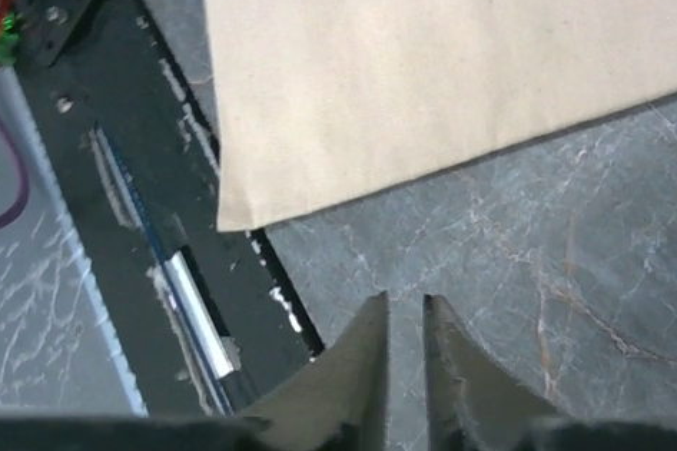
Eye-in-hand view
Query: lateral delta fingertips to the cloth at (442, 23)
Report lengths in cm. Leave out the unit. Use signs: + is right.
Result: +1.3
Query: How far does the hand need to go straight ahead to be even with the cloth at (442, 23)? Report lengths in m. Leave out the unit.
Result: 0.126
